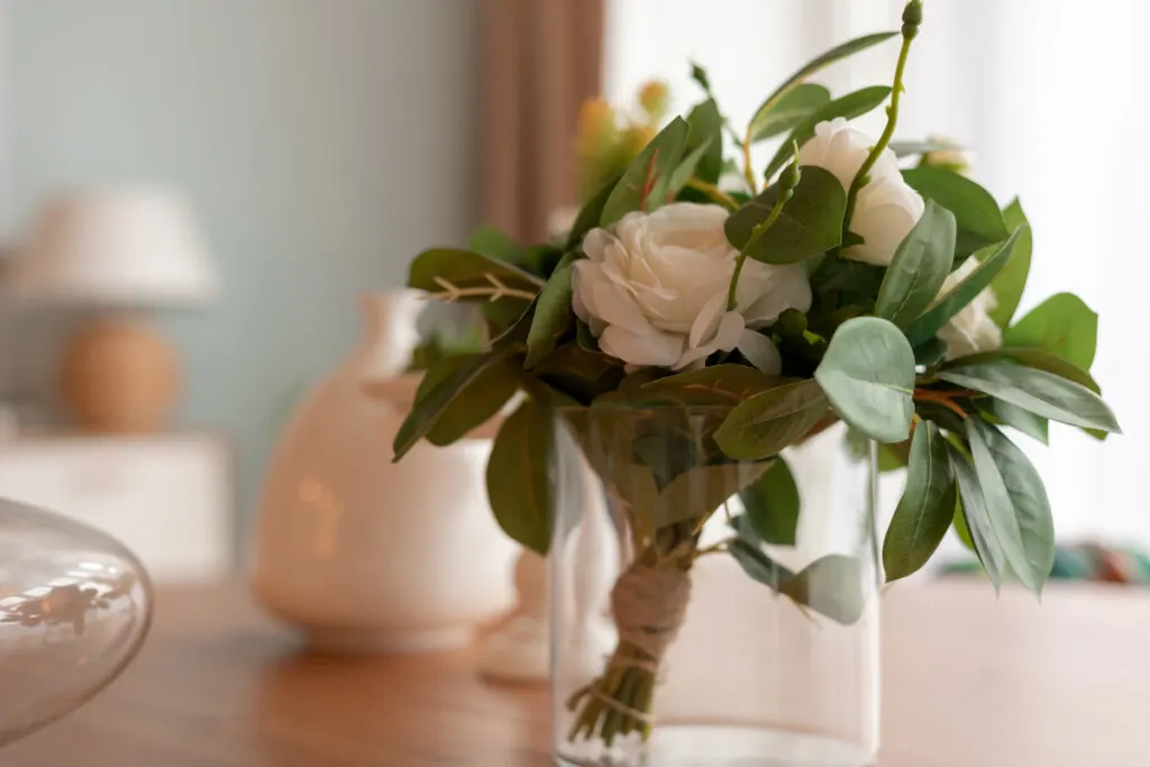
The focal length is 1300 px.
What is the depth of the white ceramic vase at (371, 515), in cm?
96.7
